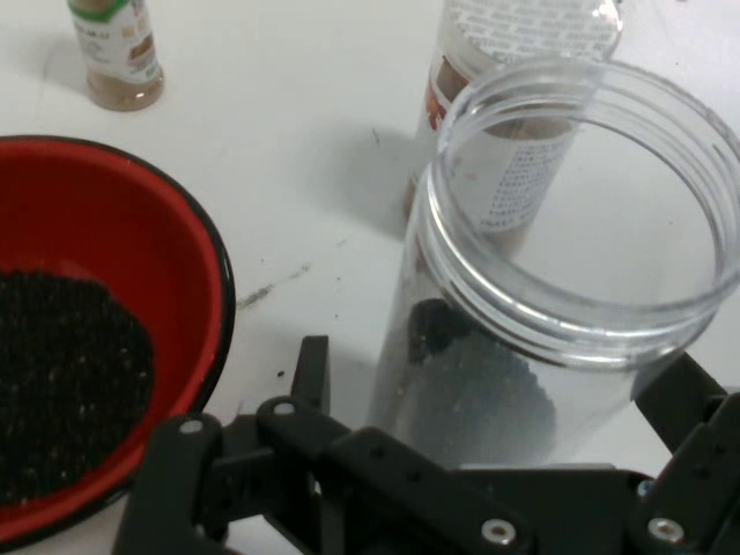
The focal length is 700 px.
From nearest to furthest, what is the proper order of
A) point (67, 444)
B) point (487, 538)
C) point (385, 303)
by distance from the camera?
point (487, 538) < point (67, 444) < point (385, 303)

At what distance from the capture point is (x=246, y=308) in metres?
0.311

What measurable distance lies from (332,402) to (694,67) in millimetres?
304

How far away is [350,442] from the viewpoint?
0.383 ft

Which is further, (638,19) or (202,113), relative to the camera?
(638,19)

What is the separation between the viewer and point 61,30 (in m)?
0.392

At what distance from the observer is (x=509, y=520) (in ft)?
0.306

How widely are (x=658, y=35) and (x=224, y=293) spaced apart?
334 millimetres

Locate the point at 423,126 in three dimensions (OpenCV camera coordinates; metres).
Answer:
(0.022, -0.063, 0.291)

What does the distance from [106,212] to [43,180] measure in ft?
0.086

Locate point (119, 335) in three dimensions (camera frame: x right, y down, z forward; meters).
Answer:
(-0.102, 0.024, 0.285)

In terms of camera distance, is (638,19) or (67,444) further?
(638,19)

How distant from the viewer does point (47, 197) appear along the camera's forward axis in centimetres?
28.3

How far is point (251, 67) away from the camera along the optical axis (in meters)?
0.389

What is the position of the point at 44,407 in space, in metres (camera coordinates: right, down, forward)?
(-0.121, 0.049, 0.262)

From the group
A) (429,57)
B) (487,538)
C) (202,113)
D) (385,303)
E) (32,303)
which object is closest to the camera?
(487,538)

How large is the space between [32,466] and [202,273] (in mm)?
91

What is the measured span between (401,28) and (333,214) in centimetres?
14.4

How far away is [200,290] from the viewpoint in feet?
0.837

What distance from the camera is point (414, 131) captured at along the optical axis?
375 millimetres

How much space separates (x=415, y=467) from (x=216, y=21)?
1.180 feet

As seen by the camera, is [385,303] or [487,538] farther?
[385,303]

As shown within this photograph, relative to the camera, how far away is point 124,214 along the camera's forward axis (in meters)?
0.281
